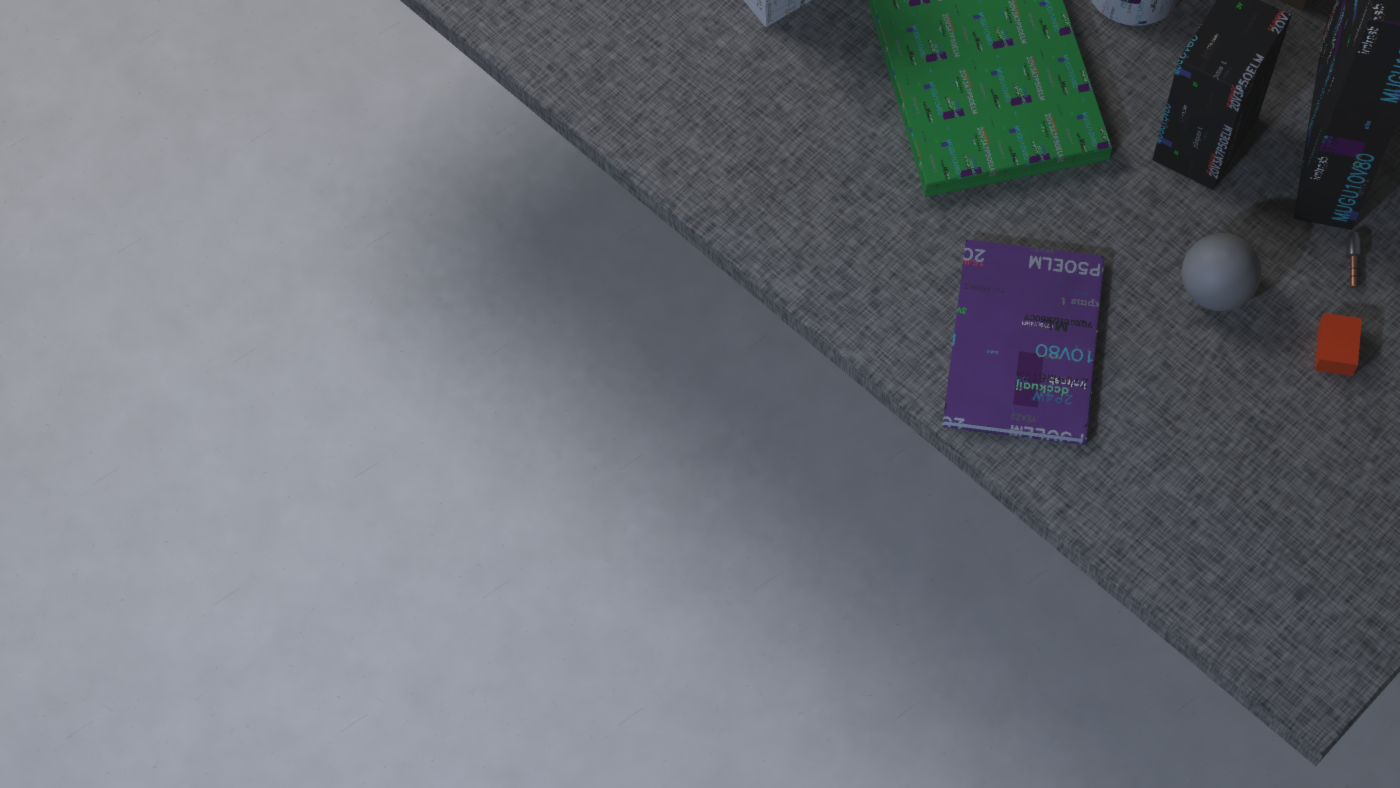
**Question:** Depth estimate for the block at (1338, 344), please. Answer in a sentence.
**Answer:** I'd estimate 6.7 feet.

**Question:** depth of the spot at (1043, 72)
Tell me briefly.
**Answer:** 7.1 feet from the camera.

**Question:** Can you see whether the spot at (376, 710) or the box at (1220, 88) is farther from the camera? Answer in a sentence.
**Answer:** It's the spot at (376, 710).

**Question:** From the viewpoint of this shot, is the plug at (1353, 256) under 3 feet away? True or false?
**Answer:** false

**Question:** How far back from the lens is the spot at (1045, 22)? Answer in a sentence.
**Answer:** The depth is 7.2 feet.

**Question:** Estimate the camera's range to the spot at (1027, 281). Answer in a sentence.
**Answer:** I'd say 6.8 feet.

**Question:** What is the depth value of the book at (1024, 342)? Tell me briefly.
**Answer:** Close to 6.8 feet.

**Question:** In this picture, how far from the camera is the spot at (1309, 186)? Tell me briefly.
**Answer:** Around 6.8 feet.

